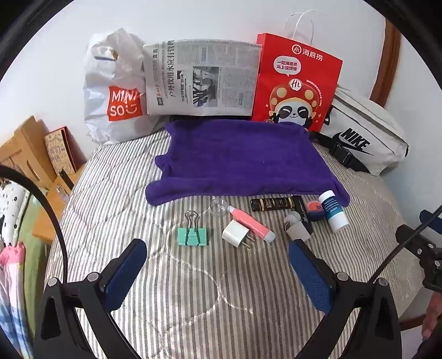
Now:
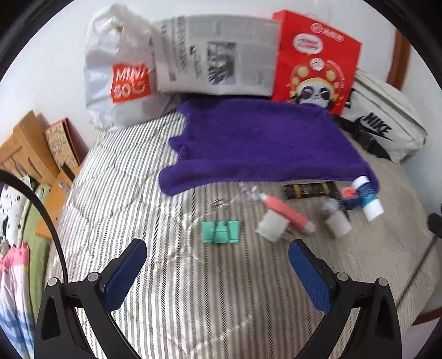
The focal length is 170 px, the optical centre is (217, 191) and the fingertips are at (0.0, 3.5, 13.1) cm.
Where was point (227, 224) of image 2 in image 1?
[197, 230]
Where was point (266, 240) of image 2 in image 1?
[230, 245]
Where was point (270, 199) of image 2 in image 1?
[237, 211]
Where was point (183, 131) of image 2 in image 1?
[168, 150]
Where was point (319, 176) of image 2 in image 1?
[287, 191]
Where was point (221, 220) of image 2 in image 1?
[192, 227]
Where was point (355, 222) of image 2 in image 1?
[319, 233]
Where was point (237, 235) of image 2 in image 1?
[205, 240]
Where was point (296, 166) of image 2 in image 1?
[269, 181]
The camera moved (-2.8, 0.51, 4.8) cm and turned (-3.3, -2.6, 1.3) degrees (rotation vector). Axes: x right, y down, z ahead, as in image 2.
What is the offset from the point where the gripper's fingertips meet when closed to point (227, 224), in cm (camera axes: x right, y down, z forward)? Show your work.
Match in image 1: (197, 230)
Lens distortion: small
Corrected for the turn = (197, 230) rotated by (3.3, 2.6, -1.3) degrees = (206, 220)
Shift in x = 206 − 227 = -21 px
Pixels from centre = 206 − 217 = -11 px
Depth = (focal length × move right − pixels from centre × move ahead) / shift = (170 × (-2.8) − (-11) × 4.8) / (-21) = (-476 − (-52.8)) / (-21) = -423.2 / (-21) = 20.2 cm
Right of the camera = (x − centre x) × depth / focal length = (227 − 217) × 20.2 / 170 = 1.2 cm
Down from the camera = (y − centre y) × depth / focal length = (224 − 191) × 20.2 / 170 = 3.9 cm
From the fingertips = (right, down, depth) − fingertips = (1.2, 3.9, 20.2) − (0.0, 3.5, 13.1) = (1.2, 0.4, 7.1) cm
Between the fingers? no
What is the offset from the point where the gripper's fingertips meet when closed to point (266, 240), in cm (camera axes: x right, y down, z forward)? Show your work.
Match in image 1: (230, 245)
Lens distortion: too large to triangulate
Depth ≈ 19.7 cm
Right of the camera ≈ 6.0 cm
Down from the camera ≈ 6.0 cm
From the fingertips = (right, down, depth) − fingertips = (6.0, 6.0, 19.7) − (0.0, 3.5, 13.1) = (6.0, 2.5, 6.6) cm
Between the fingers? no
